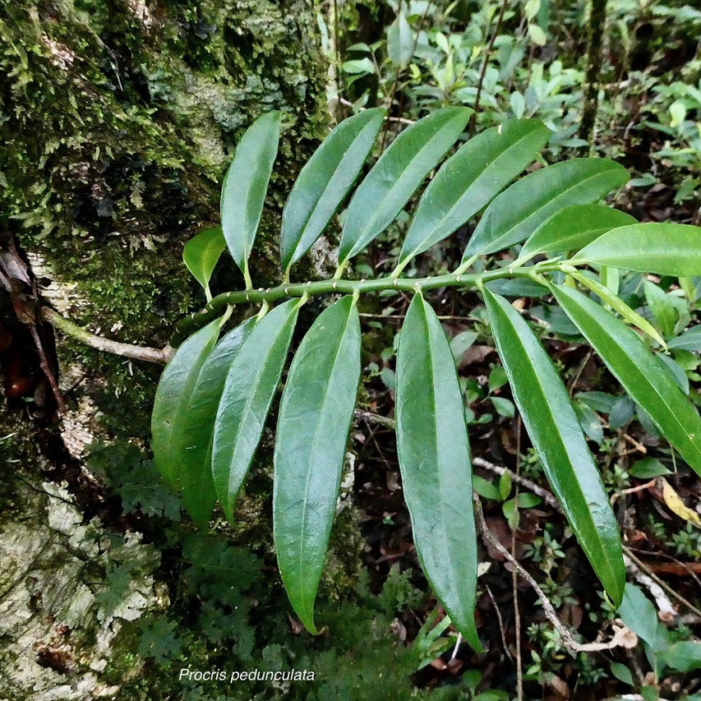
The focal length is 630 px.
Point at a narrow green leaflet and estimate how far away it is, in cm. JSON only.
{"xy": [437, 465], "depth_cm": 17.9}
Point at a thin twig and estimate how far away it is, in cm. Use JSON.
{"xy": [539, 592], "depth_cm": 26.1}
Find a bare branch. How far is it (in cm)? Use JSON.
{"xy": [104, 341], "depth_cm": 24.2}
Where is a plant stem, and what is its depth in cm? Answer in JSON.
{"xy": [348, 288], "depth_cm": 21.2}
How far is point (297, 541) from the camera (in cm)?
17.7
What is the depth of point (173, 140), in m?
0.234
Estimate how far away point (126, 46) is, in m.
0.219
